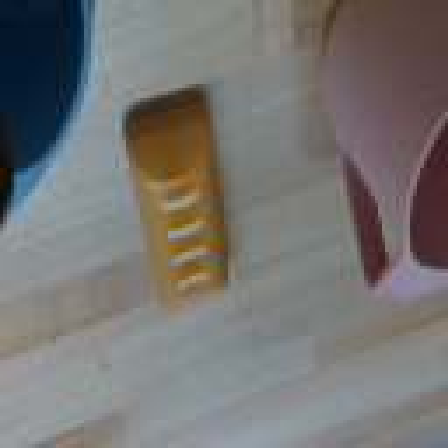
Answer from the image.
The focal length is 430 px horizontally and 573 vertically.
Moving the blue cup at (43, 43) toward the small orange block at (169, 148): up or down, as seen in the picture?
Down.

what's the camera-frame offset from the pink cup at (386, 64) to the small orange block at (169, 148) (left/right, up/down, forward/back)?
Left 10.2 cm, down 2.4 cm, forward 3.1 cm.

Tell me whether the blue cup at (43, 43) has to head closer to the camera or farther from the camera to reach the small orange block at (169, 148).
Farther.

If you use the blue cup at (43, 43) as a reference, is the small orange block at (169, 148) on the left or the right in the photo?
Right.

Can you confirm whether the small orange block at (169, 148) is wider than 8 cm?
No.

